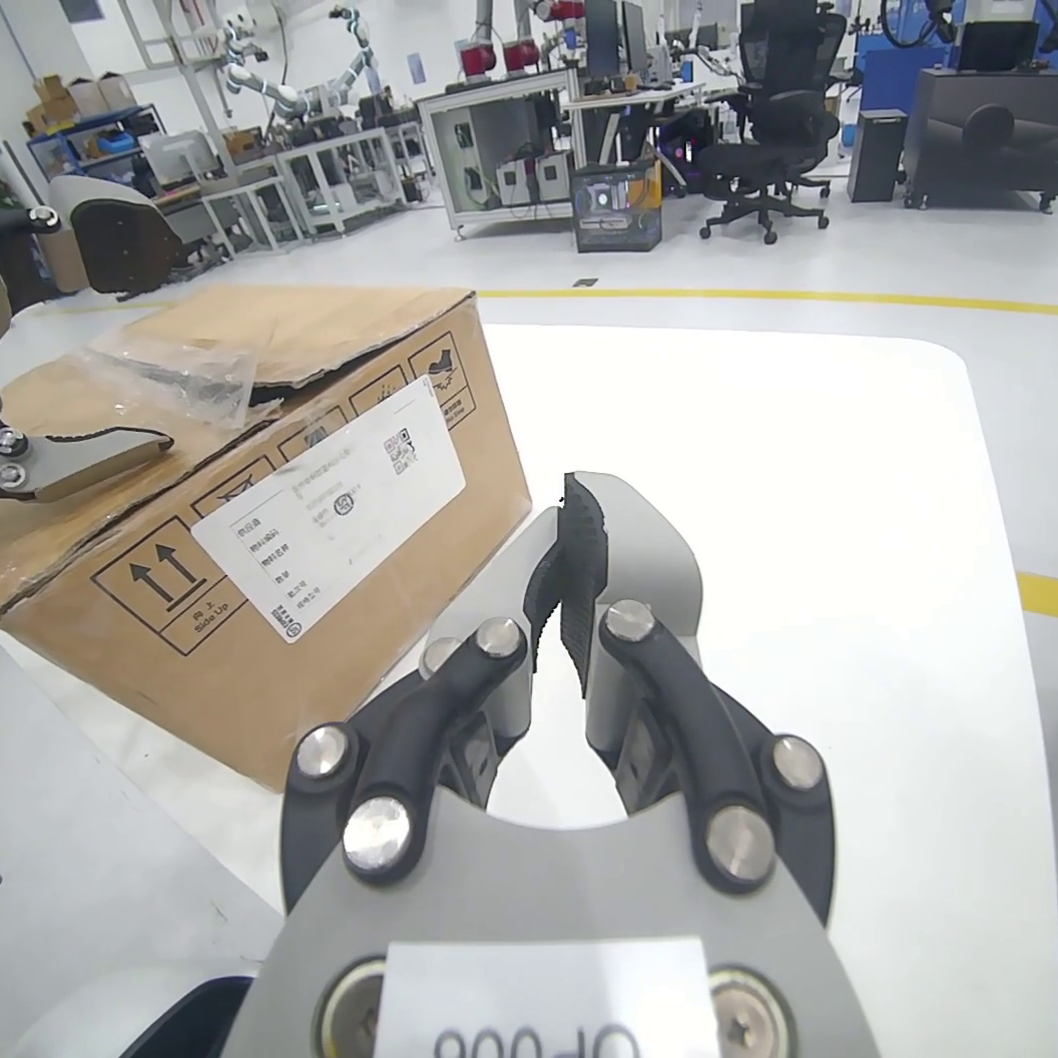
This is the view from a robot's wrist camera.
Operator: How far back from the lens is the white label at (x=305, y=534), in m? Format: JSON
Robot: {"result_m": 0.217}
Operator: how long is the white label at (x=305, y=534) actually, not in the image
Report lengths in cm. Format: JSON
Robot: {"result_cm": 12.7}
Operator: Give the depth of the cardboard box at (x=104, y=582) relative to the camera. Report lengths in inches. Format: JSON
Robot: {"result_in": 6.3}
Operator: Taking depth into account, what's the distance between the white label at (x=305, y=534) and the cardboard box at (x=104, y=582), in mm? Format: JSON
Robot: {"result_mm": 72}
